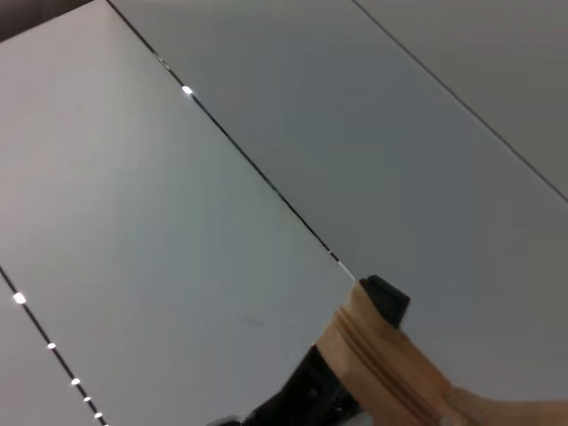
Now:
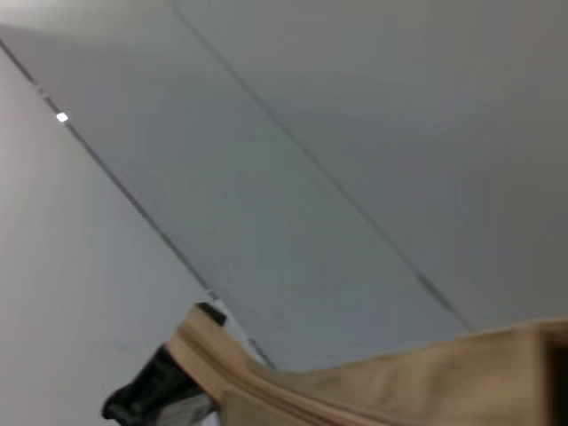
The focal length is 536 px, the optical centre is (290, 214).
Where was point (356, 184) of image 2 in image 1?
[537, 141]
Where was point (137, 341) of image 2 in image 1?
[272, 319]
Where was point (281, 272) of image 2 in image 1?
[430, 249]
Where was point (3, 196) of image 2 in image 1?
[135, 173]
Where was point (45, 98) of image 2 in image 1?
[170, 71]
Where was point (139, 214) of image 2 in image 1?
[267, 185]
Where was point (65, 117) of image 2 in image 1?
[189, 90]
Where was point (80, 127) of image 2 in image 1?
[202, 99]
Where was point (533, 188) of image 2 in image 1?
out of view
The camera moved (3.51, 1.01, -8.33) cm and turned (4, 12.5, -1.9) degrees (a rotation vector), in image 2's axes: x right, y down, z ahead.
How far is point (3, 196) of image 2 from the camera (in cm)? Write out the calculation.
Match in image 1: (135, 173)
Lens distortion: small
With the camera's turn undone = (135, 173) rotated by (-4, -12.5, 1.9) degrees = (-1, 201)
Disparity in y = 201 - 196 = 5 px, too small to triangulate
Depth by eye ≈ 87.4 cm
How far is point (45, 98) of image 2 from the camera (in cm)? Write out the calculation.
Match in image 1: (170, 71)
Lens distortion: small
With the camera's turn undone = (170, 71) rotated by (-4, -12.5, 1.9) degrees = (47, 95)
Disparity in y = 95 - 98 = -3 px, too small to triangulate
Depth by eye ≈ 96.7 cm
